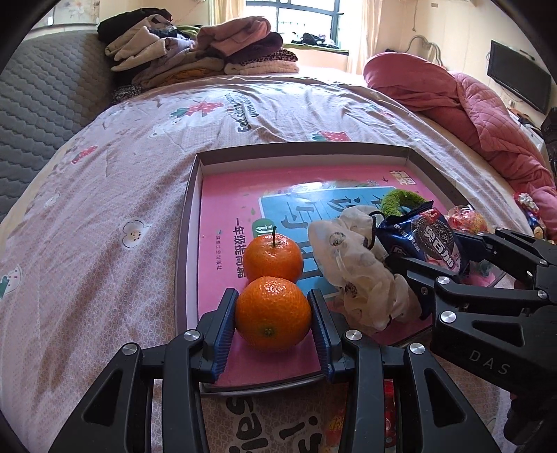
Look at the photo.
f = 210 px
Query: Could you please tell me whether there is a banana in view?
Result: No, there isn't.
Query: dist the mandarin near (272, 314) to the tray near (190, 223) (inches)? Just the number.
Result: 4.2
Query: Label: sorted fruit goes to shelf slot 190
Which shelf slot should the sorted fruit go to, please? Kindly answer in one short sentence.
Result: The sorted fruit should go to shelf slot 190.
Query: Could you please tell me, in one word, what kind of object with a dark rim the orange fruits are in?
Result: Tray
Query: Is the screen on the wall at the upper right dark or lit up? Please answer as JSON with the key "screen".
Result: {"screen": "dark"}
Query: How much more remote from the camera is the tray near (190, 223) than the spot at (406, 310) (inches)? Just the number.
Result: 2.6
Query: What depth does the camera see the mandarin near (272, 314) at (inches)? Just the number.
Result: 3.8
